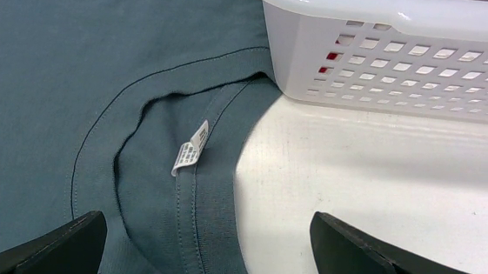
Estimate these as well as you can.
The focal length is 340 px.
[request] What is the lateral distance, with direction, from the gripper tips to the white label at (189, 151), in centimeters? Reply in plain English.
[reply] Taken left-right from the claw, the white label at (189, 151) is located 1.0 centimetres left.
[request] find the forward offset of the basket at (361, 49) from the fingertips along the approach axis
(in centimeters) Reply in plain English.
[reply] The basket at (361, 49) lies ahead of the gripper tips, along the gripper axis, by 5.4 centimetres.
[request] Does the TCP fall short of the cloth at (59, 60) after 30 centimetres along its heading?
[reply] no
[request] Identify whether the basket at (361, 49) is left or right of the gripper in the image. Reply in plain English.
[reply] The lateral correction needed for the basket at (361, 49) is to the right.
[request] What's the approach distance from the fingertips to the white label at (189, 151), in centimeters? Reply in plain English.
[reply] The forward offset of the white label at (189, 151) from the gripper's fingertips along the approach axis is 5.3 centimetres.
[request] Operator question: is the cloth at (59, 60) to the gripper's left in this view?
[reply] yes
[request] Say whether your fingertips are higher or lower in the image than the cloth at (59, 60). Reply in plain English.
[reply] In the image, the fingertips appear lower than the cloth at (59, 60).
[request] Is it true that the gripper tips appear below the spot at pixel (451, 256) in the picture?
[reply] No.
